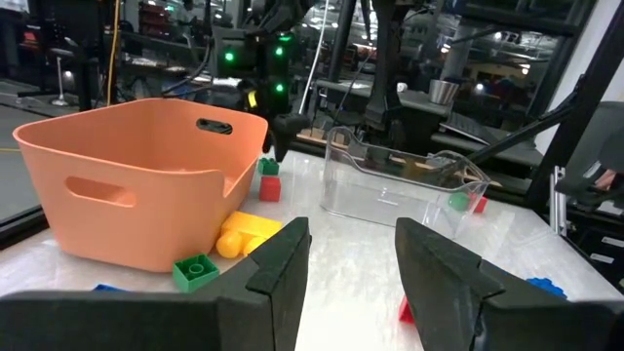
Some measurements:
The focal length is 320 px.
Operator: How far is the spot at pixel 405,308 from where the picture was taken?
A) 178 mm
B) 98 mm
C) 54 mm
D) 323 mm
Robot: D
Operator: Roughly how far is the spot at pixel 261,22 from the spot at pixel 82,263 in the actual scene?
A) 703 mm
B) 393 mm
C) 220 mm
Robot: B
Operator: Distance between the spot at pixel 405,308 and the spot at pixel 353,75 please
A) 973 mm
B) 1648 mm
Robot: A
